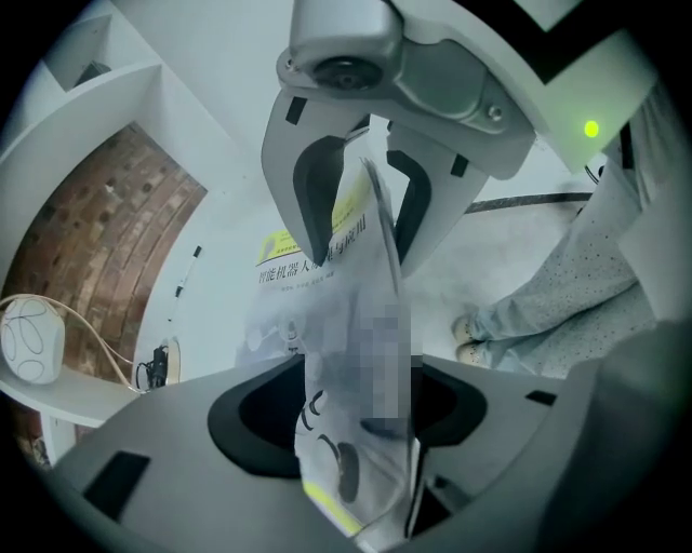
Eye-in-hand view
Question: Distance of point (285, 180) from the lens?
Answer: 9.4 cm

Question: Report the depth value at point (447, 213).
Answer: 8.5 cm

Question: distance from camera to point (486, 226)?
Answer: 83.0 cm

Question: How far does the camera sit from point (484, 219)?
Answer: 84.3 cm

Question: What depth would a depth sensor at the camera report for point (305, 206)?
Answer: 10.4 cm

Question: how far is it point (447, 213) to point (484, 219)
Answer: 115.6 cm

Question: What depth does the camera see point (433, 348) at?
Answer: 70.6 cm

